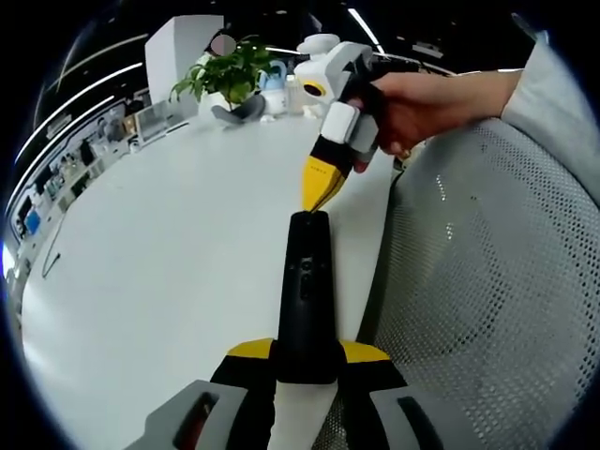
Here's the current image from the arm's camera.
[request] the spot at <335, 401> vs the spot at <321, 189>, which is further away
[reply] The spot at <321, 189>
[request] How far is the spot at <262, 271> away from the long black remote control @ <304, 290>?
[reply] 55 mm
[request] At which pixel can you see a white table, and how far away, in mm?
[reply] <169, 244>, 187 mm
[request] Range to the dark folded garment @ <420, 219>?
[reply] No dark folded garment in this image
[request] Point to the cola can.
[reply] Can't see any cola can
[request] Quick one: the spot at <435, 332> nearer the lens than the spot at <382, 273>?
[reply] Yes
